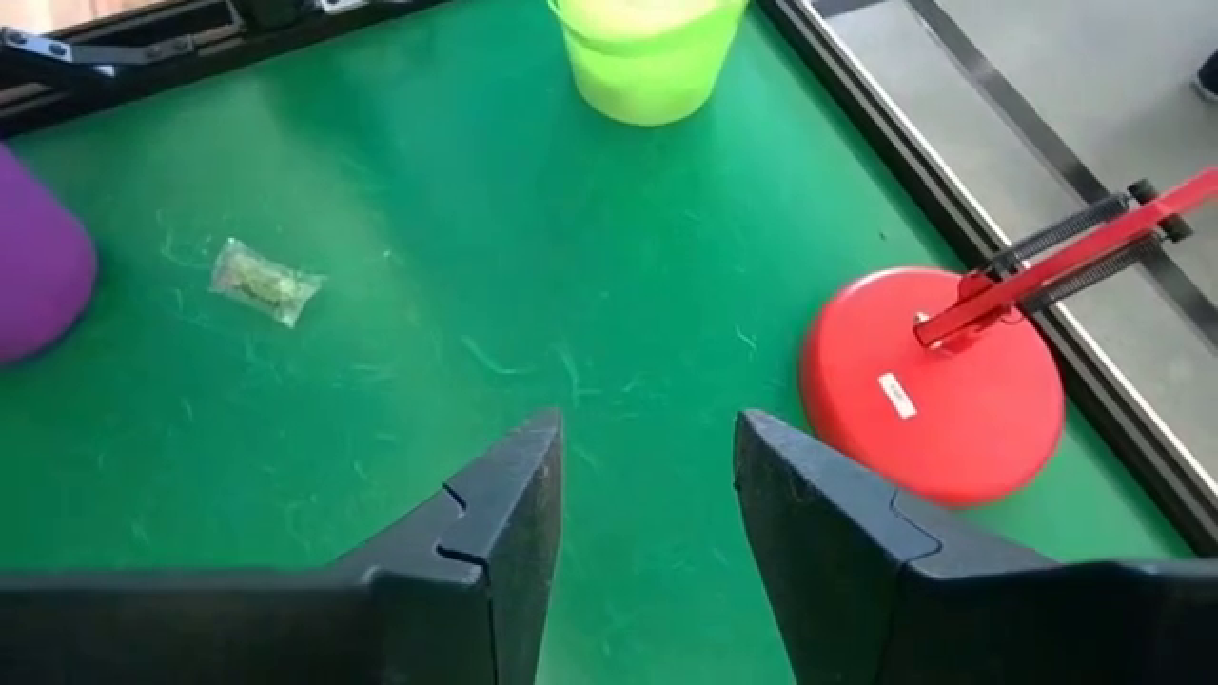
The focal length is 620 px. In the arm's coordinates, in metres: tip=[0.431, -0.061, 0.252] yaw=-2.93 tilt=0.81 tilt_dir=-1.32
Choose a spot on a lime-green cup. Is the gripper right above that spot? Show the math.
Lime-green cup: at (644, 67)
Spot straight below the gripper: (646, 576)
Error right in the picture ≈ 0.004 m
Error up in the picture ≈ 0.299 m
Picture right, in the arm's axes = (cos(yaw), sin(yaw)) = (cos(-2.93), sin(-2.93)) = (-0.978, -0.210)
Picture up, in the arm's axes = (-sin(yaw), cos(yaw)) = (0.210, -0.978)
Move = error right · picture right + error up · picture up = 0.004 · (-0.978, -0.210) + 0.299 · (0.210, -0.978) = (0.059, -0.293) m
Goal = tip + move = (0.431, -0.061) + (0.059, -0.293) = (0.490, -0.354) m
Distance to move = √(0.059² + (-0.293)²) = 0.299 m
Lined up (within 0.02 m)? 0.299 ≥ 0.02, so no
